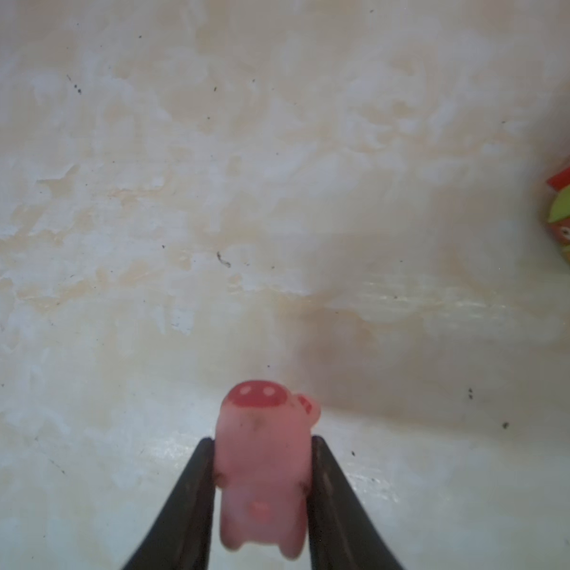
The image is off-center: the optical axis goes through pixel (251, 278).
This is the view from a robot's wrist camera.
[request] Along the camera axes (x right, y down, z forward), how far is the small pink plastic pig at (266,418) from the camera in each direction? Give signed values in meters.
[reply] (0.002, 0.035, 0.081)
